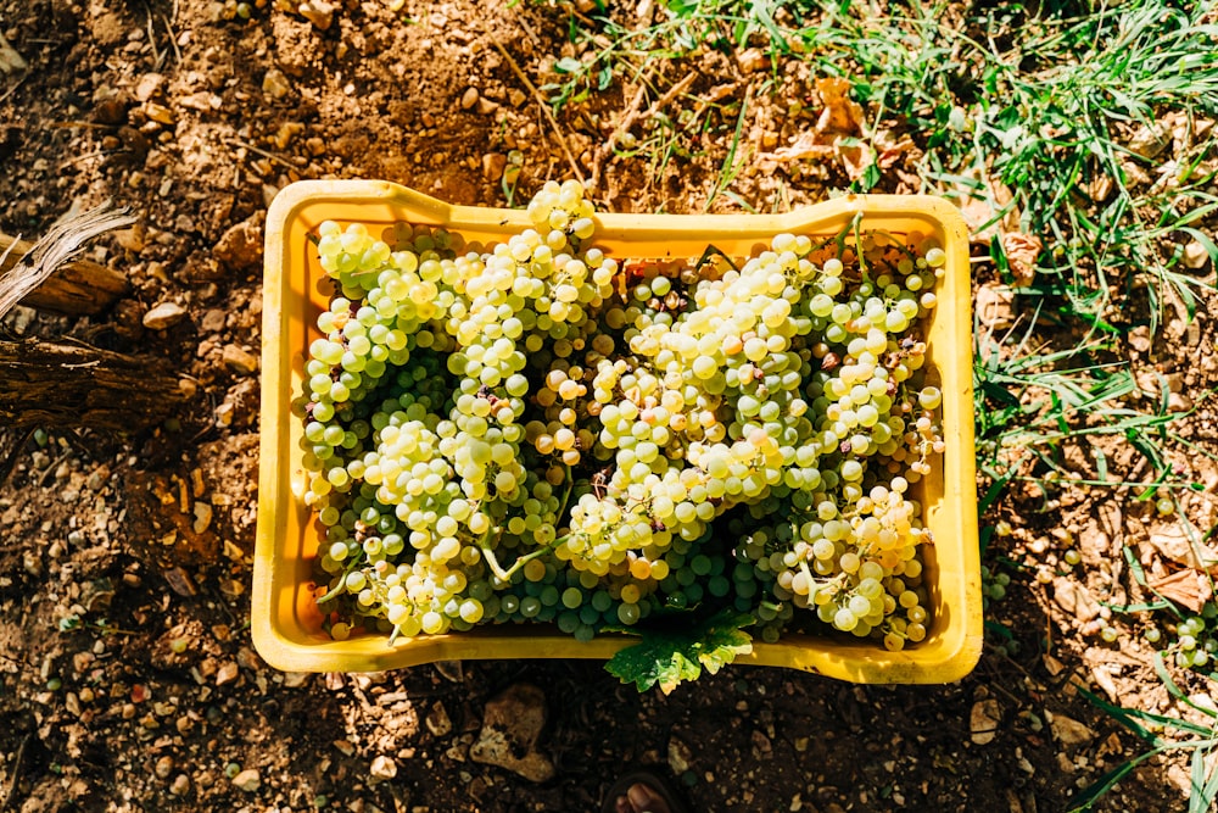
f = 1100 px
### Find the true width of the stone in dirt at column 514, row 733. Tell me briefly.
About 0.054 m.

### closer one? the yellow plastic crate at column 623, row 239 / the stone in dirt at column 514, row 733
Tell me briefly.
The yellow plastic crate is closer.

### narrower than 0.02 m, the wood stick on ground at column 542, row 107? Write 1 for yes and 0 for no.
1

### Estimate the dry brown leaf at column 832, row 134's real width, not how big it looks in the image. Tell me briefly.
Roughly 0.096 m.

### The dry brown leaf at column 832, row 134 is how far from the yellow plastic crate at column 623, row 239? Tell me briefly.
Around 0.322 m, point to point.

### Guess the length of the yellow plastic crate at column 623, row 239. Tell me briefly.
I'd guess 0.491 m.

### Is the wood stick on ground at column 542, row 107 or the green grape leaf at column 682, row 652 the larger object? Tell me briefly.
Looks like the wood stick on ground.

